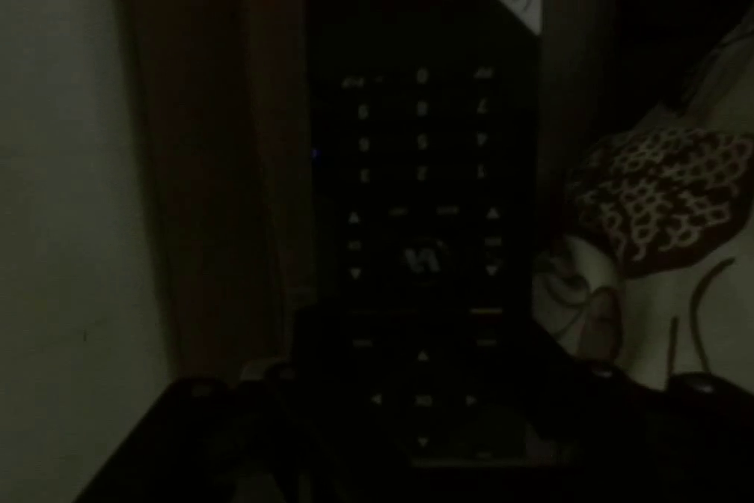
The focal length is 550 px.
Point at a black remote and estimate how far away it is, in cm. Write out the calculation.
Pixel: (425, 64)
Endpoints: (317, 232), (532, 232)
Apparent span = 532 − 317 = 215 px
True span ≈ 5.4 cm
Depth = focal length × true span ÷ apparent span = 550 × 5.4 ÷ 215 = 13.8 cm
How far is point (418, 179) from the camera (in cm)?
13.8
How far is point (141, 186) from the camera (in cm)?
30.5
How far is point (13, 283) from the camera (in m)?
0.245
